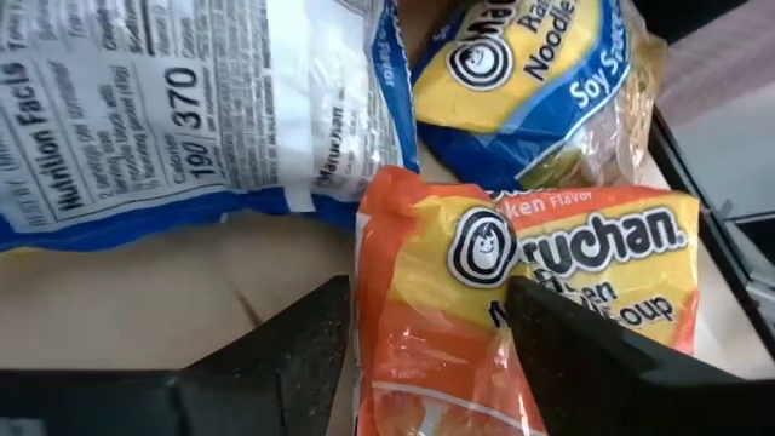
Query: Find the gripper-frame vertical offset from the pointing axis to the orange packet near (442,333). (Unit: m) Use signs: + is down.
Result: 0.007
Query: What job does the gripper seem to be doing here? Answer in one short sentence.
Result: It seems to be picking up or placing a packet of instant noodles.
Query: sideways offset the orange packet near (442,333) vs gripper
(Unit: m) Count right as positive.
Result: 0.003
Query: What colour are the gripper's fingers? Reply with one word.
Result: Black
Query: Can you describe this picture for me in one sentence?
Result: A black gripper is at an orange and yellow Maruchan noodle packet, with two other packets with blue on them lying nearby on a light brown surface.
